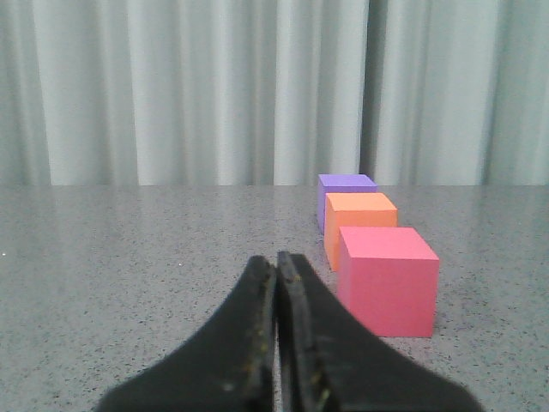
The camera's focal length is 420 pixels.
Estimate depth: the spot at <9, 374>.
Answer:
Close to 26.0 centimeters.
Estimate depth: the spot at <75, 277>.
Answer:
Close to 38.7 centimeters.
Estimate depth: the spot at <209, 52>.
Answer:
Close to 68.4 centimeters.
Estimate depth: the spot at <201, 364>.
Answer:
Close to 6.5 centimeters.
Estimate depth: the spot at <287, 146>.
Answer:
Close to 70.6 centimeters.
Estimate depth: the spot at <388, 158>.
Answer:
Close to 72.2 centimeters.
